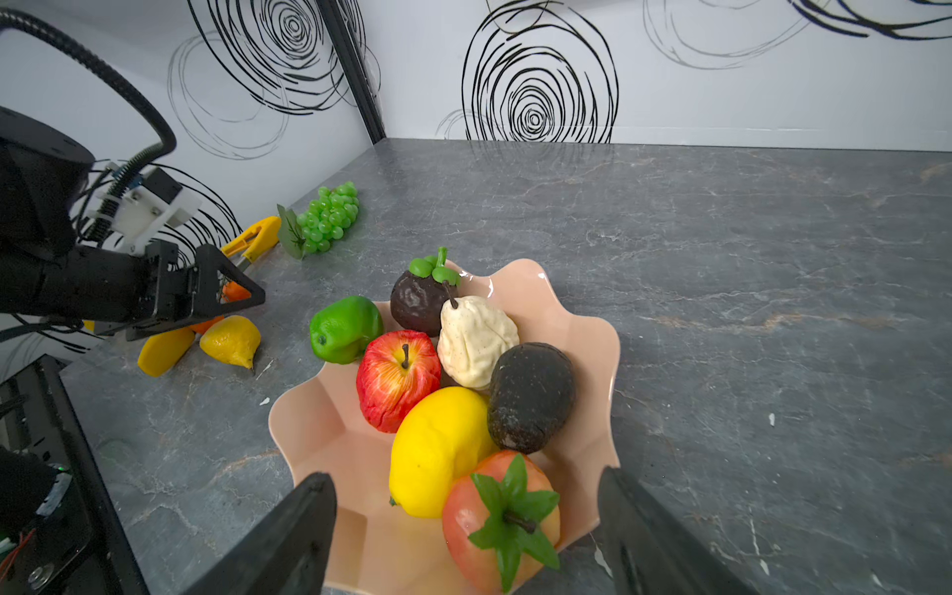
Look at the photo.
does the gripper need to shift right to line up with the red apple seen at <398, 375> Answer: no
Distance, please: fingertips to the fruit bowl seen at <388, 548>. Answer: 0.147 metres
What is the projected distance from the fingertips to the lemon seen at <229, 341> along the approach direction? Answer: 0.248 metres
What's the distance between the gripper's fingertips and the dark avocado seen at <533, 379>? Answer: 0.114 metres
